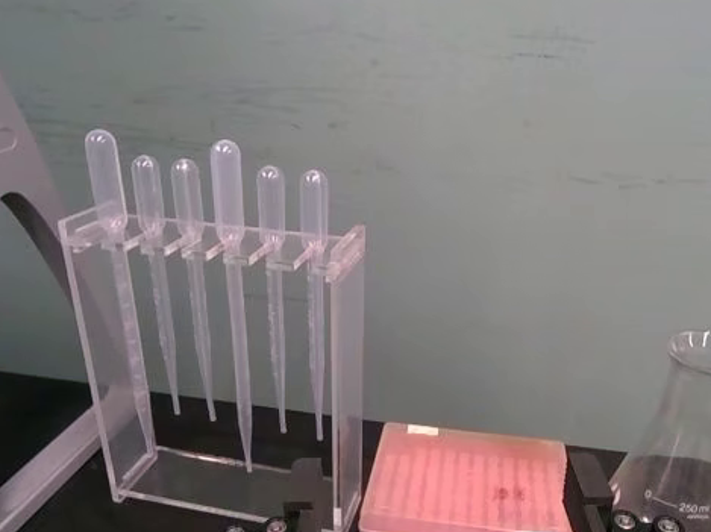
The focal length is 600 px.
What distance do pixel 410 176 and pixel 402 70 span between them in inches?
4.54

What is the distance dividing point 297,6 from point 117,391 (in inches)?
17.97

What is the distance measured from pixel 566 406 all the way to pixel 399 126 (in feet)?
1.378

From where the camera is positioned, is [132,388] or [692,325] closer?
[132,388]

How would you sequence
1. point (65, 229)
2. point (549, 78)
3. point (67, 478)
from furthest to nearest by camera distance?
1. point (549, 78)
2. point (67, 478)
3. point (65, 229)

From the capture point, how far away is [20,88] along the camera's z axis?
752 mm

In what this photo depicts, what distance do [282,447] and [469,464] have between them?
155mm

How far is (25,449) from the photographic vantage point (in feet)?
1.457

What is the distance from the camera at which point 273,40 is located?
0.665m

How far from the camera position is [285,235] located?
12.60 inches

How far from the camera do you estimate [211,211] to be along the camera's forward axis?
74.9 cm

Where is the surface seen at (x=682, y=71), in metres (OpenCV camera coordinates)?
(0.333, -0.198, 0.588)

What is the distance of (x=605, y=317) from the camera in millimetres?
703

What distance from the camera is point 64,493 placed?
0.399m

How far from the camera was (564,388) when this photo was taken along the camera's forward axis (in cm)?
75.1

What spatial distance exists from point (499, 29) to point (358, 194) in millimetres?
235

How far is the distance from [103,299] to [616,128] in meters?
0.527

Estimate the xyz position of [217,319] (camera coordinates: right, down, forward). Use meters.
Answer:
(-0.183, 0.071, 0.812)

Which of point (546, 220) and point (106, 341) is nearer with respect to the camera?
point (106, 341)

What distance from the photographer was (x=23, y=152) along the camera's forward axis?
1.149ft

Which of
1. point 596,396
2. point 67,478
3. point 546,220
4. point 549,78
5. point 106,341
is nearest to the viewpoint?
point 106,341

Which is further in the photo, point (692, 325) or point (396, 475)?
point (692, 325)

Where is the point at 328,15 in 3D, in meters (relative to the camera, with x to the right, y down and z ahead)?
(-0.028, -0.265, 0.644)
